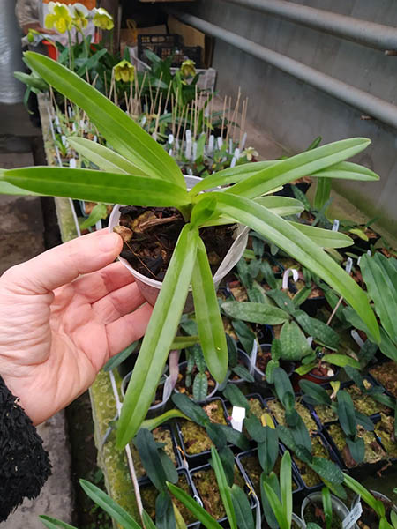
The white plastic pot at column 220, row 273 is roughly 10.7 cm across.
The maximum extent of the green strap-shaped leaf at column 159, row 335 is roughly 15.0 cm.
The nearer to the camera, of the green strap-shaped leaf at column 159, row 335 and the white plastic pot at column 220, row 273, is the green strap-shaped leaf.
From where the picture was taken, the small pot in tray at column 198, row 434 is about 55.0 cm away.
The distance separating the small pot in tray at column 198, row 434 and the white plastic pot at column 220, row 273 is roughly 24.2 cm.
